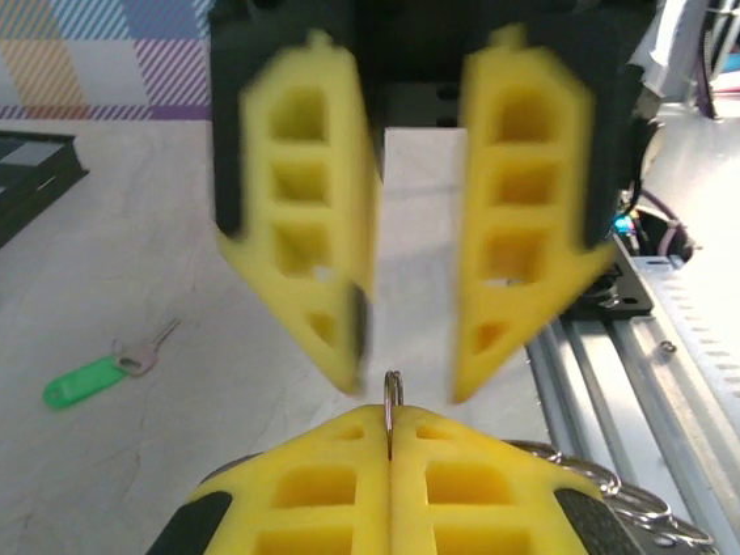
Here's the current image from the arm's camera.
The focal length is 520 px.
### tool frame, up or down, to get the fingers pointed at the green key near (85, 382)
For pointing at the green key near (85, 382), the required vertical shift in the gripper's frame is down.

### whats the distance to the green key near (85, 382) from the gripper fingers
Right now, the green key near (85, 382) is 30.3 cm from the gripper tips.

